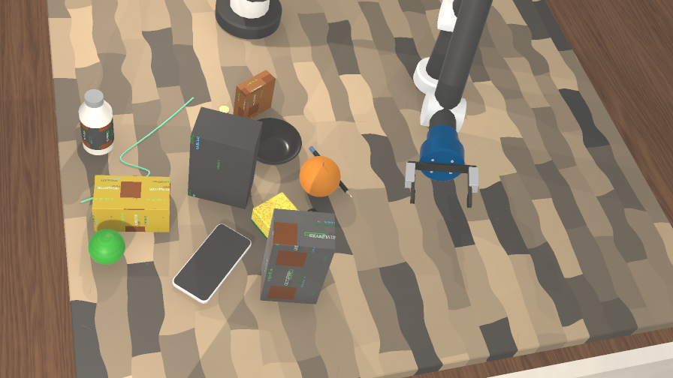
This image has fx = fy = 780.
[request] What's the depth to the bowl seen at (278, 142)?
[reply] about 1.45 metres
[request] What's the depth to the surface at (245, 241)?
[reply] about 1.31 metres
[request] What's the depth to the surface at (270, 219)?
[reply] about 1.31 metres
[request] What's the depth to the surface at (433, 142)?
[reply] about 1.38 metres
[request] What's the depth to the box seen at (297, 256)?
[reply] about 1.15 metres
